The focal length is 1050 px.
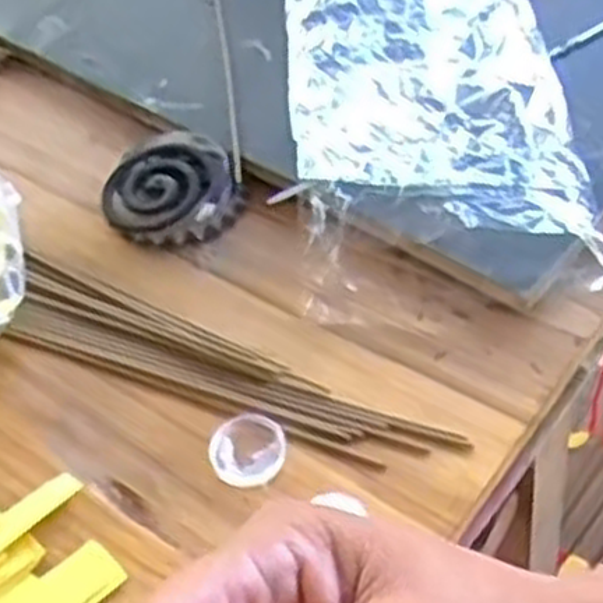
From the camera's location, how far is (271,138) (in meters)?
0.658

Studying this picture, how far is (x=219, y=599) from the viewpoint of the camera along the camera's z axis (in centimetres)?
20.2

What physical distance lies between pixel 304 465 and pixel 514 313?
5.62 inches

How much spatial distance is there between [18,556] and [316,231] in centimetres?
22.4

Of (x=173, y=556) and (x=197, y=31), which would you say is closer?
(x=173, y=556)

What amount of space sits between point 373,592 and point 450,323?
1.249ft

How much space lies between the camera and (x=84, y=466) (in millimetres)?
549

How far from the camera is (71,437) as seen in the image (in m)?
0.561

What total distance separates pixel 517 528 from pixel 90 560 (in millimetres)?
335

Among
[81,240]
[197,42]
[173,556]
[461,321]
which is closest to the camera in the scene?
[173,556]

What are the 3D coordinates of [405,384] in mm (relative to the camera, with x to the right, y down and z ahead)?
(55, 44, 556)

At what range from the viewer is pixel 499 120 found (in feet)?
2.011

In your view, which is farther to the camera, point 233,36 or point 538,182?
point 233,36

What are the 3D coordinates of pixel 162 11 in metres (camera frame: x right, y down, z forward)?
(-0.104, -0.217, 0.794)

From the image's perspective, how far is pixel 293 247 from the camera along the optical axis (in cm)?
62.2

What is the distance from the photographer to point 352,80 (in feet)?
2.159

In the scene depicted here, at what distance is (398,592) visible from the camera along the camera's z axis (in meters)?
0.202

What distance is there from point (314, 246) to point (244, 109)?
0.453 feet

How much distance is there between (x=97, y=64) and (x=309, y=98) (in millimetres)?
177

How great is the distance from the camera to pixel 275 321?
593 millimetres

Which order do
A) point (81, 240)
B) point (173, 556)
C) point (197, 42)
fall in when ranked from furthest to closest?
point (197, 42)
point (81, 240)
point (173, 556)

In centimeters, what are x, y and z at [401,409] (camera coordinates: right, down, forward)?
(5.2, 5.6, 54.7)

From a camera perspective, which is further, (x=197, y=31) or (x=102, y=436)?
(x=197, y=31)
